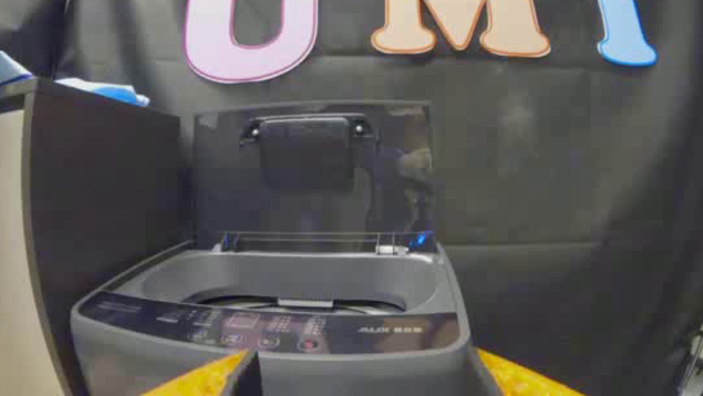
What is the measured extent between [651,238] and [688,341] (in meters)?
0.36

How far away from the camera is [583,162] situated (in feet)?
2.25

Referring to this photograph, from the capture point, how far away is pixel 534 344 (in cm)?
72.6

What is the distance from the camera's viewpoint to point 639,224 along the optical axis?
27.05 inches

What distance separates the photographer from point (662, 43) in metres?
0.65

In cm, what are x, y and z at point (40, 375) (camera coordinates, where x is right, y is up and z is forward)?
(-30.7, -19.7, 29.3)

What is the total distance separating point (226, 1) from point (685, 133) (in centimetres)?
96.9

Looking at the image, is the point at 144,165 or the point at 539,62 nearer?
the point at 144,165

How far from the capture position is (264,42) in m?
0.71

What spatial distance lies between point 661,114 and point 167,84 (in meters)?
0.97

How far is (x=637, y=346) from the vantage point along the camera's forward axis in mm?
718

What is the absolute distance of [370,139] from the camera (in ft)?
1.86

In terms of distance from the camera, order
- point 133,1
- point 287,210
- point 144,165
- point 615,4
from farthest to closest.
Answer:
point 133,1 > point 615,4 > point 287,210 > point 144,165

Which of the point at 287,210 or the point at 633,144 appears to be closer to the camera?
the point at 287,210

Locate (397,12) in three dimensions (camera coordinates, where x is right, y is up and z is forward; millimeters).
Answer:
(76, 371, 670)

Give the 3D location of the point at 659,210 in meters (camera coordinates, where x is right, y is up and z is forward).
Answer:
(0.610, -0.029, 0.681)

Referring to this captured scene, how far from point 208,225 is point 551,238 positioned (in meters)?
0.59

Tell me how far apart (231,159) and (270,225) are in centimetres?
12.4

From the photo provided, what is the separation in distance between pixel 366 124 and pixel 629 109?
0.53 metres

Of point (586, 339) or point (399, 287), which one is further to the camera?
point (586, 339)

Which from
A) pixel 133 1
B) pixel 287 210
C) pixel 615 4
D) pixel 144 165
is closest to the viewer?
pixel 144 165

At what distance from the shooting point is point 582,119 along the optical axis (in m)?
0.68

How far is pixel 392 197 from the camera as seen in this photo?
570 millimetres
